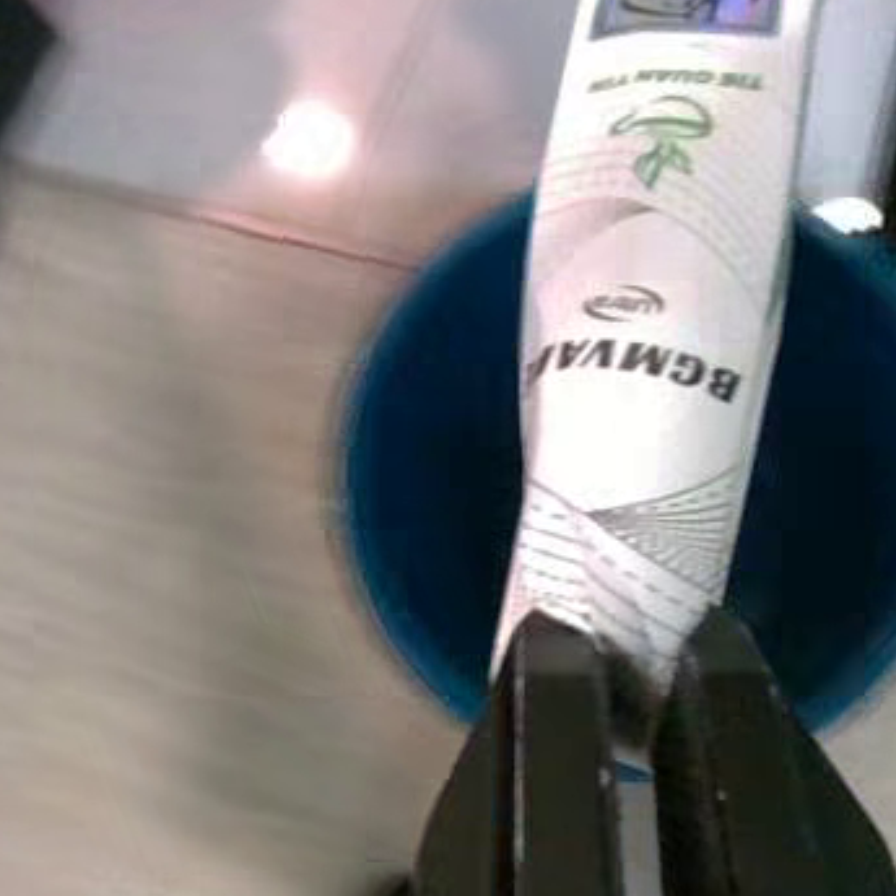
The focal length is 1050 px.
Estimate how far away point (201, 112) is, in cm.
97.6
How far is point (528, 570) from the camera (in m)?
0.11
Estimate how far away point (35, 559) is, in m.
0.89
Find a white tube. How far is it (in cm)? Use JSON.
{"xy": [671, 320], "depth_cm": 12.1}
